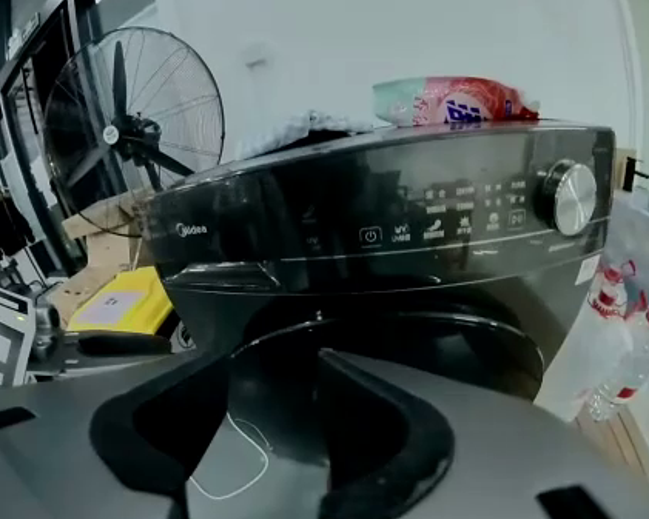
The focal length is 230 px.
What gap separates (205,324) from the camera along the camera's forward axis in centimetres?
30.7

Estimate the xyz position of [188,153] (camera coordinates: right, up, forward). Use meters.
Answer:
(-0.449, 0.361, 0.647)

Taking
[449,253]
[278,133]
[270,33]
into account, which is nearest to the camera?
[449,253]

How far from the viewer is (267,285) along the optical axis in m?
0.244

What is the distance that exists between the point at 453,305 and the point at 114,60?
3.480 feet

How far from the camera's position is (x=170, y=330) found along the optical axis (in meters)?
0.541

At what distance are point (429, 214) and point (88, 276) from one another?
57.98 inches

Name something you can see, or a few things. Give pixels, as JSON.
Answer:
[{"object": "round door", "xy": [457, 341]}]

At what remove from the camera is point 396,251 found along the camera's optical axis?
0.204m

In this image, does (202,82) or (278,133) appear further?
(202,82)

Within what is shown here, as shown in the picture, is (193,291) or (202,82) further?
(202,82)

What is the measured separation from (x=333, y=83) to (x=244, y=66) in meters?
0.351

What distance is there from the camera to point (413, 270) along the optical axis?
0.212 meters

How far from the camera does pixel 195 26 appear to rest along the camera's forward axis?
1.853 ft

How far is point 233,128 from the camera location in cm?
80.3

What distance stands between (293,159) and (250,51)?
871mm

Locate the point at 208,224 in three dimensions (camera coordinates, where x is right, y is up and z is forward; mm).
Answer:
(-118, 36, 216)

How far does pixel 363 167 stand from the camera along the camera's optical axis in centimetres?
17.3
